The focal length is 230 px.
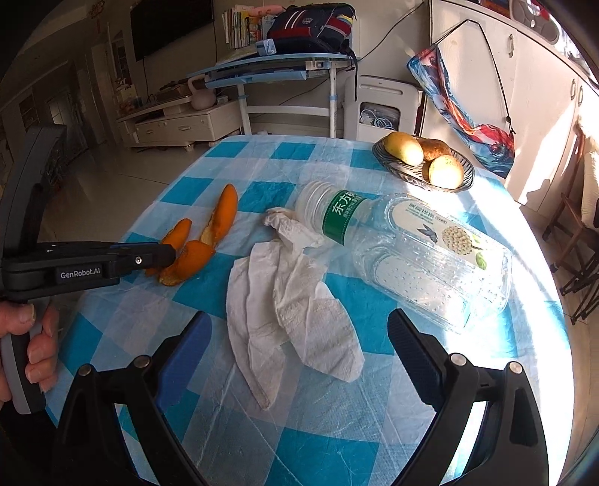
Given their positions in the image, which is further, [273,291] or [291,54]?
[291,54]

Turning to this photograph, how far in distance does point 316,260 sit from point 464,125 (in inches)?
39.00

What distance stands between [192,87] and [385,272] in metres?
1.56

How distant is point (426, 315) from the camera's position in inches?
5.47

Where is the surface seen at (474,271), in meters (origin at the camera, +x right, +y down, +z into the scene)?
(0.095, 0.011, 0.098)

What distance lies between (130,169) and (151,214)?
184.3 cm

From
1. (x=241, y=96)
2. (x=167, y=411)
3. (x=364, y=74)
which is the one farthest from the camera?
(x=241, y=96)

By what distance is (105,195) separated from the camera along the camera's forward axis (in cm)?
120.5

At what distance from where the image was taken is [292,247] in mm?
176

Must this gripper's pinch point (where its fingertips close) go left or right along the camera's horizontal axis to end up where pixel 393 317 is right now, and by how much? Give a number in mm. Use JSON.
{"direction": "right", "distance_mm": 45}

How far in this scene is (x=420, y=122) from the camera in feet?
2.72

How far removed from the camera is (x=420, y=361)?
0.07m

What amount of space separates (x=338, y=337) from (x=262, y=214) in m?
0.14

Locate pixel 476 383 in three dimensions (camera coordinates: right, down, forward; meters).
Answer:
(0.058, 0.044, 0.049)

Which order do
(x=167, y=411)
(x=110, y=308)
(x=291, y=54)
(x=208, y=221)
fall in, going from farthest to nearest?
(x=291, y=54) → (x=208, y=221) → (x=110, y=308) → (x=167, y=411)

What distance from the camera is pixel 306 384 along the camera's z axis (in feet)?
0.38

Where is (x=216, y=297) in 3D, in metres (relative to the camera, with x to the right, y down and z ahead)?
(-0.061, 0.034, 0.159)

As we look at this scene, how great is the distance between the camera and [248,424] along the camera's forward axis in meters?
0.10

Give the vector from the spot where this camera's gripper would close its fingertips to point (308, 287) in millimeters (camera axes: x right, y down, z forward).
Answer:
(4, -13, 15)

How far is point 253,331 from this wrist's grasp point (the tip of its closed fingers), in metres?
0.04

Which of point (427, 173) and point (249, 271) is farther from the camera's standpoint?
point (427, 173)

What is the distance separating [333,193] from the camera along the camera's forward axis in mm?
159

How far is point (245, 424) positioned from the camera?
10.1cm

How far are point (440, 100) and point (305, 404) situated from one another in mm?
1065

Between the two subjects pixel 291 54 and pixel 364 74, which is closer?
pixel 291 54

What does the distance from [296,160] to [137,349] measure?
0.908 ft

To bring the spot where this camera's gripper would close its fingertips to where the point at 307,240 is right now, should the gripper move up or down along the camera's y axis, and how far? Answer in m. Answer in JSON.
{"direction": "up", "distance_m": 0.045}
